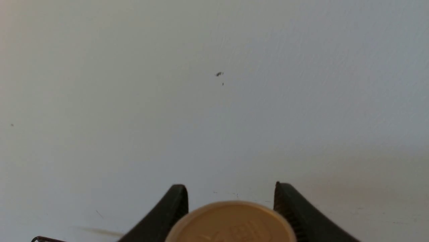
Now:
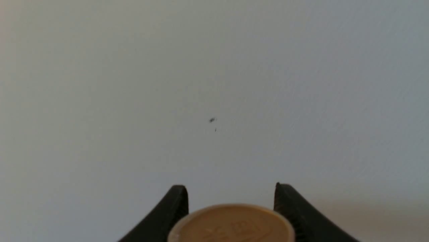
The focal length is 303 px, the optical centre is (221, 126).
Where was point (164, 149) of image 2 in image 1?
[171, 107]
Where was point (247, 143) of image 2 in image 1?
[253, 95]
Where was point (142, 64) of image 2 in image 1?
[139, 19]
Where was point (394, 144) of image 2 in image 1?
[409, 84]
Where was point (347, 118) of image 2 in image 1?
[357, 60]
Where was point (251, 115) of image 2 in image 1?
[255, 65]
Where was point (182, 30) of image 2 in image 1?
out of view
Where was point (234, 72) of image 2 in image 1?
[233, 19]
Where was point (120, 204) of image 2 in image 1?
[135, 165]
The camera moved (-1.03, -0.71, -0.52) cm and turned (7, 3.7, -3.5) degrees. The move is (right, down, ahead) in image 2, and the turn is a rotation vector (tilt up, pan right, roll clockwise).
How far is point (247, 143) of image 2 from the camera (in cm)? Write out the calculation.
In image 1: (253, 95)
Lens distortion: small
Corrected for the turn = (253, 95) rotated by (-7, -3.7, 3.5) degrees = (234, 134)
Shift in x = 234 - 247 = -13 px
Pixels from centre = 234 - 221 = 13 px
Depth = (focal length * move right - pixels from centre * move ahead) / shift = (303 * (-1.03) - 13 * (-0.52)) / (-13) = (-312.09 - (-6.76)) / (-13) = -305.33 / (-13) = 23.5 cm
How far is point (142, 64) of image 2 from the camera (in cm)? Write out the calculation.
In image 1: (139, 19)
Lens distortion: small
Corrected for the turn = (139, 19) rotated by (-7, -3.7, 3.5) degrees = (126, 52)
Shift in x = 126 - 142 = -16 px
Pixels from centre = 126 - 221 = -95 px
Depth = (focal length * move right - pixels from centre * move ahead) / shift = (303 * (-1.03) - (-95) * (-0.52)) / (-16) = (-312.09 - 49.4) / (-16) = -361.49 / (-16) = 22.6 cm
